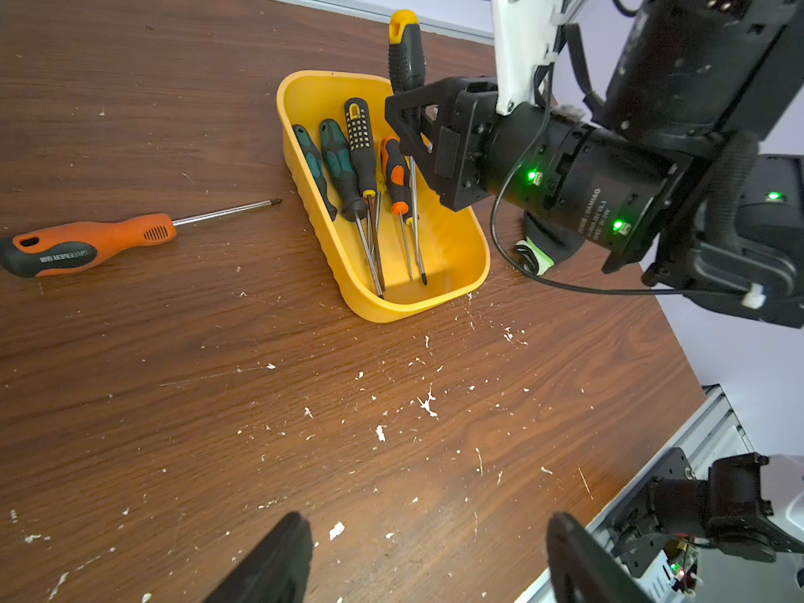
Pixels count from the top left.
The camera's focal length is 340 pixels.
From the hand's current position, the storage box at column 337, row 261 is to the left.
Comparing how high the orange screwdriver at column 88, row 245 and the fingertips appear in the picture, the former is higher.
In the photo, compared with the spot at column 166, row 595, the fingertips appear higher.
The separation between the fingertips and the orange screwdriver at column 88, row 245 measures 30.1 centimeters.
